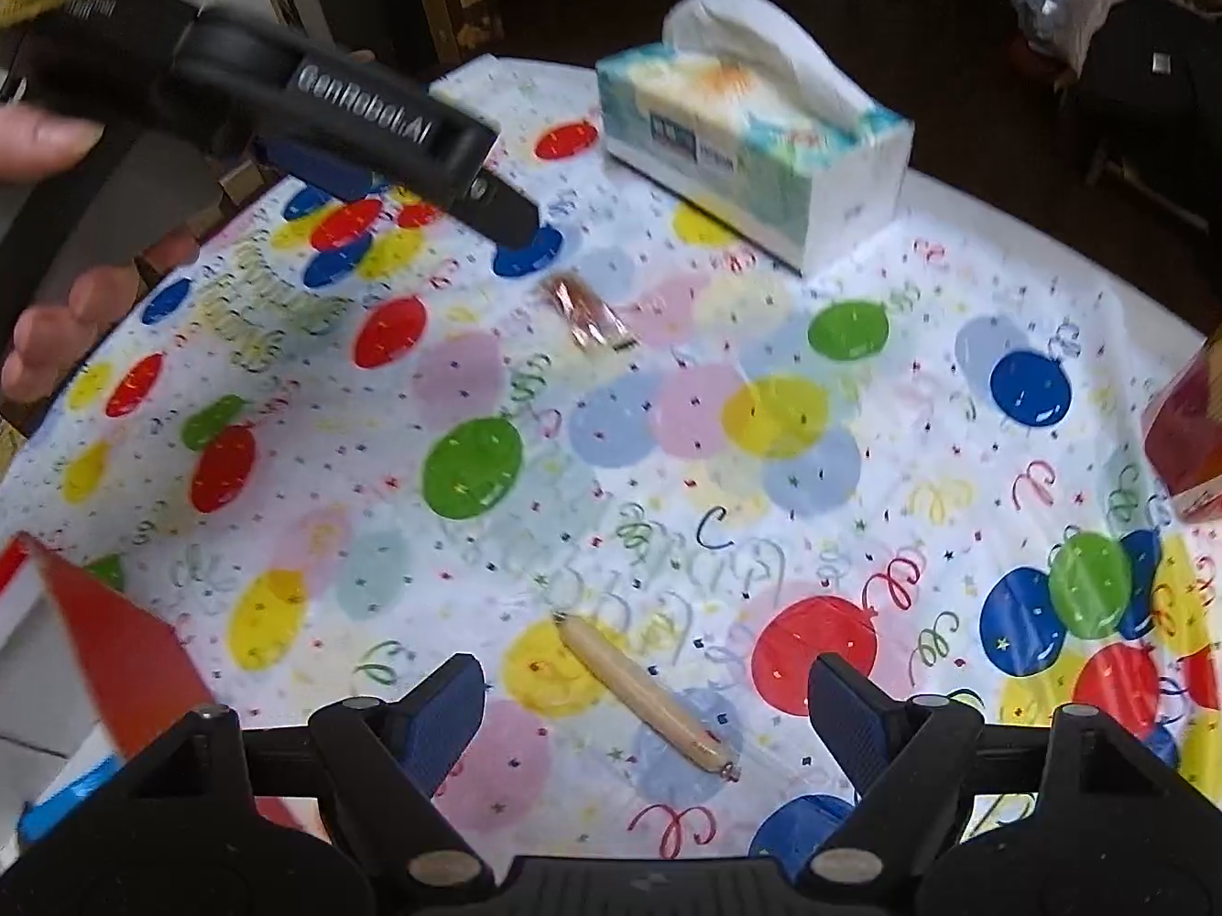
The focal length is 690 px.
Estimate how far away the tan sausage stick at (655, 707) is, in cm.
25.8
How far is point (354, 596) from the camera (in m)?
0.274
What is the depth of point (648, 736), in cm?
24.2
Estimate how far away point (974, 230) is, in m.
0.349
